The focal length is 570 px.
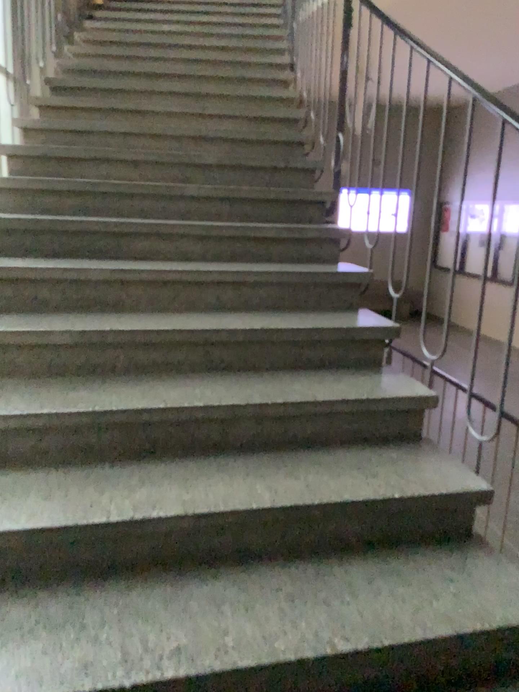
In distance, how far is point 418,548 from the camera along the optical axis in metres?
1.50

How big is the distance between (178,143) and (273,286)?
4.26ft

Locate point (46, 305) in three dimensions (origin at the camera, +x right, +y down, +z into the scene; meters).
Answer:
(-0.77, -0.12, 2.05)

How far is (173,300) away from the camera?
2.13 meters

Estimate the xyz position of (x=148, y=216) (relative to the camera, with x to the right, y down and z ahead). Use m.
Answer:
(-0.49, -0.54, 2.51)

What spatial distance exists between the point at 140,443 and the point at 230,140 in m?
2.05

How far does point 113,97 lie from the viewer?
3.44 meters

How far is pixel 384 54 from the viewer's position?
240 cm

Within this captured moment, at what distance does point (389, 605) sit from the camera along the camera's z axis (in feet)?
4.17

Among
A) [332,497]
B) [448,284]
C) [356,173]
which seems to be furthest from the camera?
[356,173]

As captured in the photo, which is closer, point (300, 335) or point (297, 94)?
point (300, 335)

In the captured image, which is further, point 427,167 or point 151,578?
point 427,167

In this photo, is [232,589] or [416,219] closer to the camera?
[232,589]

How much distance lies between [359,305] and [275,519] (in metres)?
1.08

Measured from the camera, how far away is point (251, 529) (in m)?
1.40

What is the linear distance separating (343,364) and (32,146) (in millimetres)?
1952

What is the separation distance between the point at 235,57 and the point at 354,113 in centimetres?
206

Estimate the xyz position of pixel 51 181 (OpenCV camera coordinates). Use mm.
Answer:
(-948, -720, 2598)

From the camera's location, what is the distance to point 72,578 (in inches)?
52.2

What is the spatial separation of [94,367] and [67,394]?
0.21m

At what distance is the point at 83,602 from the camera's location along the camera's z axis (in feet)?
4.10

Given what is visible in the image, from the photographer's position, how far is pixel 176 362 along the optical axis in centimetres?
187

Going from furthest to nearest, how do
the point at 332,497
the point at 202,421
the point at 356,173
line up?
1. the point at 356,173
2. the point at 202,421
3. the point at 332,497
